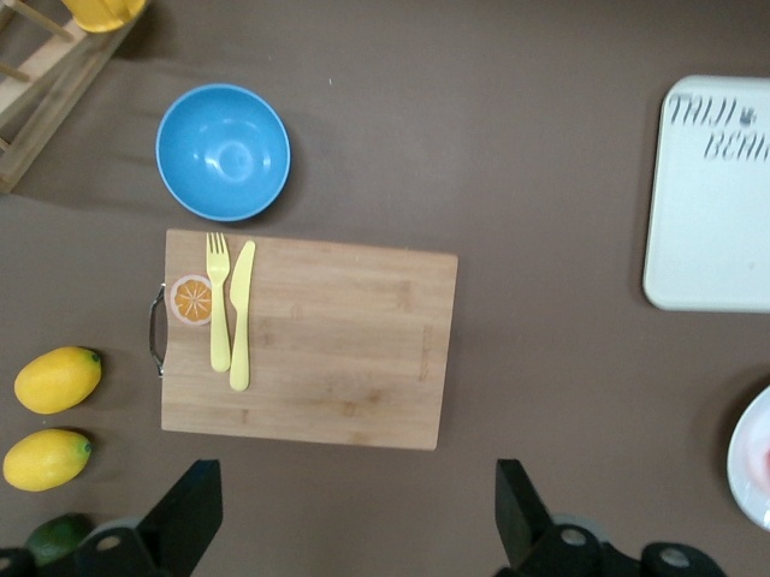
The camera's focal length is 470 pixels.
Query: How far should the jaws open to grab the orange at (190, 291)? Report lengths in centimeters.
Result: 4.6 centimeters
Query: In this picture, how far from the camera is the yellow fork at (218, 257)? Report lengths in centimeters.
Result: 51.7 centimeters
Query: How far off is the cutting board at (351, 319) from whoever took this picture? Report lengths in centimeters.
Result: 53.8 centimeters
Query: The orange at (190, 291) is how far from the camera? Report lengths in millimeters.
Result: 522 millimeters
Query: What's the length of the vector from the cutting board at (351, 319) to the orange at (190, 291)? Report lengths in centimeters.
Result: 18.3 centimeters
